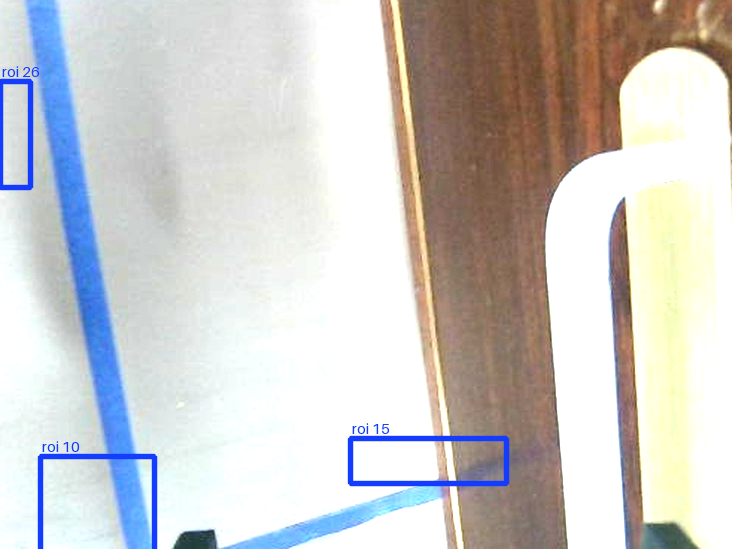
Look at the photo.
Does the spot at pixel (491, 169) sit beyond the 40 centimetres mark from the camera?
no
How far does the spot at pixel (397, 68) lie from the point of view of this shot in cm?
29.4 centimetres
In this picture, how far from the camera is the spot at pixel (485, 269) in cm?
26.4 centimetres
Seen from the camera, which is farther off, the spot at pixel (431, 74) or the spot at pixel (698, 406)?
the spot at pixel (431, 74)
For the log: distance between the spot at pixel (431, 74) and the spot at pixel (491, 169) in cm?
5.1 centimetres
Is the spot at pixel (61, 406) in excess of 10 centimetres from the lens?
yes
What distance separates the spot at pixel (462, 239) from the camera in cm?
27.5 centimetres
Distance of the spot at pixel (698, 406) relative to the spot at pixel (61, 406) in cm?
22.2 centimetres
